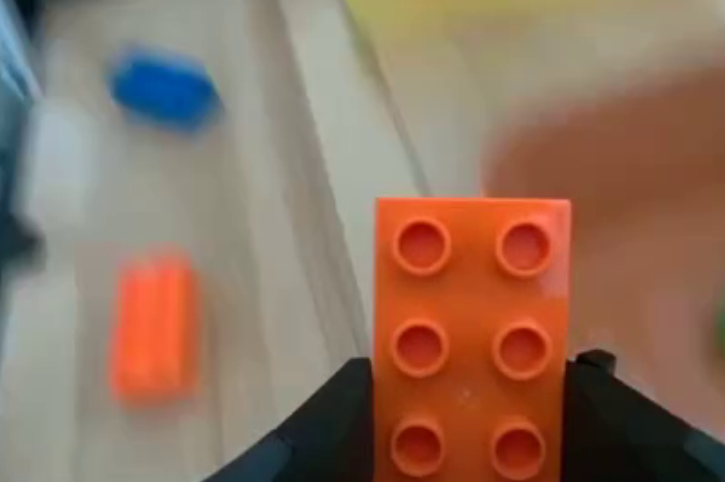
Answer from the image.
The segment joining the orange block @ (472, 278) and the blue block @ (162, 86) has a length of 0.319m.
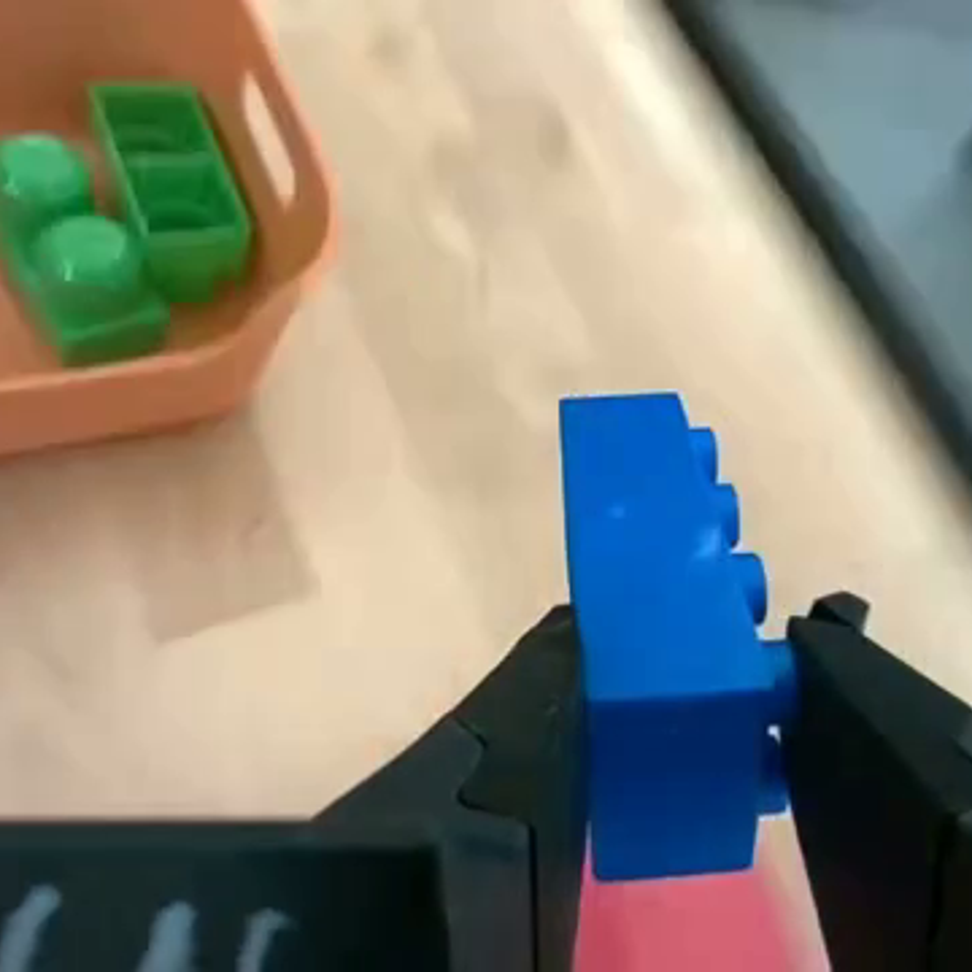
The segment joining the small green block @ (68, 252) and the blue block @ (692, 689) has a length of 0.232m.
